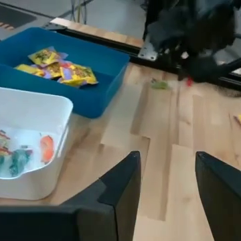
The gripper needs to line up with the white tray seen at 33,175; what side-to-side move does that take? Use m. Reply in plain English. Measured sideways from the fingers, the position of the white tray seen at 33,175 is 0.143 m left.
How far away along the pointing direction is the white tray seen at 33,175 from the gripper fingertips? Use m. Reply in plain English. For the fingertips to be even with the white tray seen at 33,175, the arm must advance 0.114 m.
